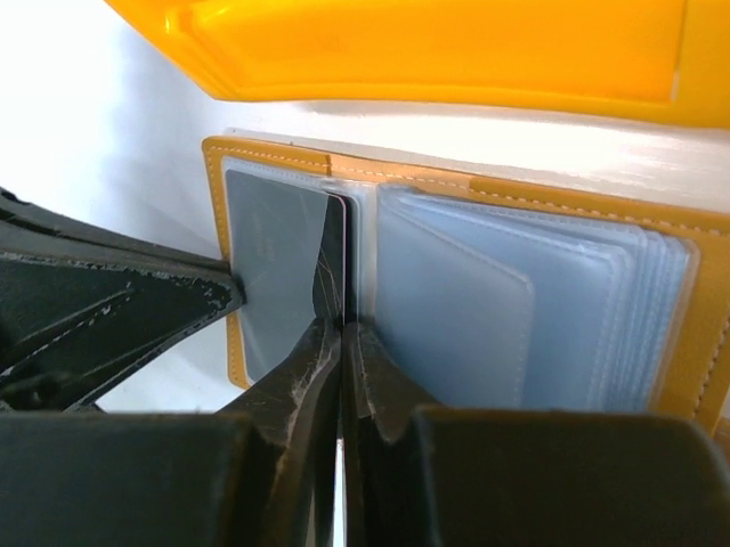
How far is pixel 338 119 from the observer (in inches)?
5.59

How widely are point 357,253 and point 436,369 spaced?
0.039 m

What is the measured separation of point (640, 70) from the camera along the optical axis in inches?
2.42

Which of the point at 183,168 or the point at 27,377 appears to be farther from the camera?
the point at 183,168

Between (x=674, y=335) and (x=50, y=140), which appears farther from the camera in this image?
(x=50, y=140)

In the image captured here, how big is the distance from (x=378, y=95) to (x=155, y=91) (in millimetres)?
137

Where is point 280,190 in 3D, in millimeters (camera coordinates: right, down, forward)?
(-27, -26, 156)

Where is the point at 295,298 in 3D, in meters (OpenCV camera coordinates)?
(-0.023, 0.008, 0.164)

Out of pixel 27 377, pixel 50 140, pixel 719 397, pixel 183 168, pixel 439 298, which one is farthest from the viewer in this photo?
pixel 50 140

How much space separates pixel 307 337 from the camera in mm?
127

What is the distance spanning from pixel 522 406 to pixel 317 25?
9.7 centimetres

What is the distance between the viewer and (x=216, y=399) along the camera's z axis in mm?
231

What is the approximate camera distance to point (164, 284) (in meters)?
0.166

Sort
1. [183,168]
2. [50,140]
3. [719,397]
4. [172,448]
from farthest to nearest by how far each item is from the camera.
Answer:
[50,140]
[183,168]
[719,397]
[172,448]

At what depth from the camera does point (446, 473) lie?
3.3 cm

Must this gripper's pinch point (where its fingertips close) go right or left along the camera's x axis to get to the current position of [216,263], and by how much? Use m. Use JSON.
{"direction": "left", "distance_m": 0.048}

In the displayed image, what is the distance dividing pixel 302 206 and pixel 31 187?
245 mm

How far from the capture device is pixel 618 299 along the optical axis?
4.06 inches

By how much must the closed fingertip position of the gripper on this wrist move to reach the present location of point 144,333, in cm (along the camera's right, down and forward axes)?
(-7.0, 0.3, 2.0)

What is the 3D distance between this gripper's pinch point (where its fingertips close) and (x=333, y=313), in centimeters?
0.6

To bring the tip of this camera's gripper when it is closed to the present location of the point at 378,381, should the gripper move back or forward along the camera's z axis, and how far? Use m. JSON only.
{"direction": "back", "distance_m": 0.053}

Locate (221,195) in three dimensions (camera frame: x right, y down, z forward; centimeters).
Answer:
(-5.2, -2.8, 17.7)

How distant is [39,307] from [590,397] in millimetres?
158

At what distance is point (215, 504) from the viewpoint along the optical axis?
35 mm

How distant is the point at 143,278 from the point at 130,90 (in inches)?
3.65

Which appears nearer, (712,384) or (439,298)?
(712,384)

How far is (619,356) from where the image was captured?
106 millimetres
